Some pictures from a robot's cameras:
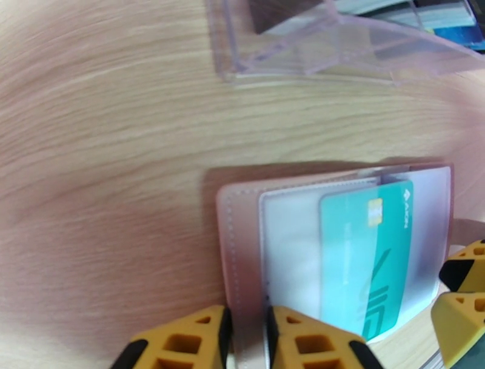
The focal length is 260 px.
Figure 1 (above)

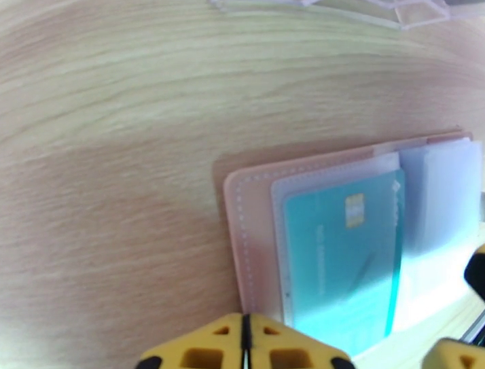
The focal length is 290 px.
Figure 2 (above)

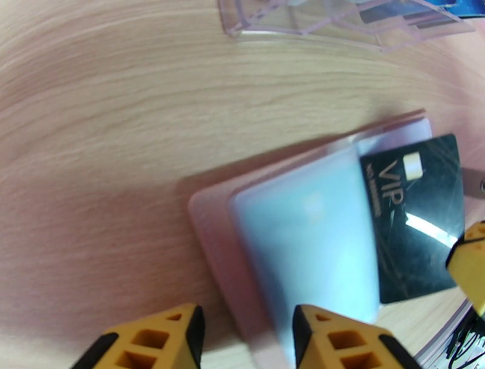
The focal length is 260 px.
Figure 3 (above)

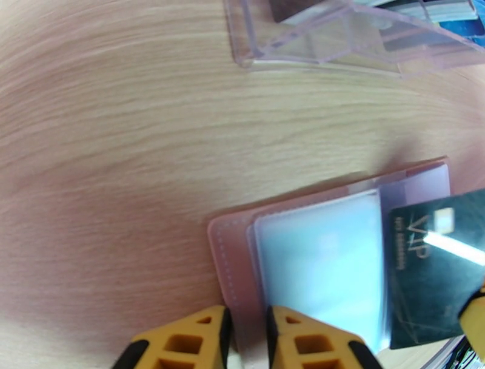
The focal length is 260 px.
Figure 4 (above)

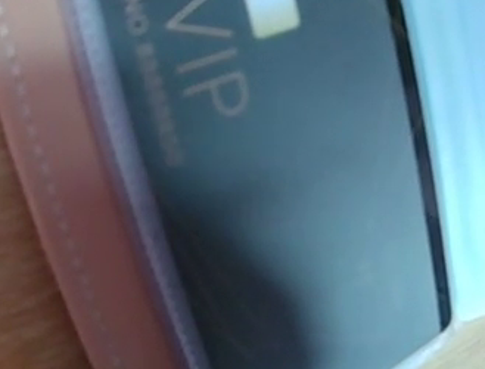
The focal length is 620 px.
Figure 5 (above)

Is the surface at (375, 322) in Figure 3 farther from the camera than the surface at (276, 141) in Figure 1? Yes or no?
Yes
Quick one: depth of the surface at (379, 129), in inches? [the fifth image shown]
4.3 inches
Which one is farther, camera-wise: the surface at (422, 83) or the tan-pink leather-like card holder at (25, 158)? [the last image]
The surface at (422, 83)
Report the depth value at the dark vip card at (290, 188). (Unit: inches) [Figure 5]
4.0 inches
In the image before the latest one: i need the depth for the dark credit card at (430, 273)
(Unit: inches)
3.4 inches
